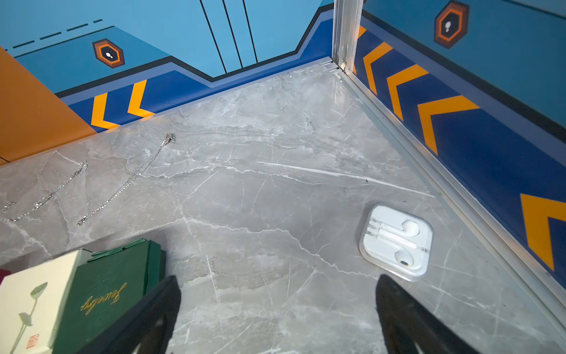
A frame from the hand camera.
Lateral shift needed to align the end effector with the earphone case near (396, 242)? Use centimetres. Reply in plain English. The left/right gap between the gripper fingers and the earphone case near (396, 242) measures 12.2 centimetres right.
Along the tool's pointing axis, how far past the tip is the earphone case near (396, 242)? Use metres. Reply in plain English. Measured along the approach axis, the fingertips are short of the earphone case near (396, 242) by 0.090 metres.
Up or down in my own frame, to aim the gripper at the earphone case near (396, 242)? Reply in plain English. For pointing at the earphone case near (396, 242), the required vertical shift in the gripper frame is down.
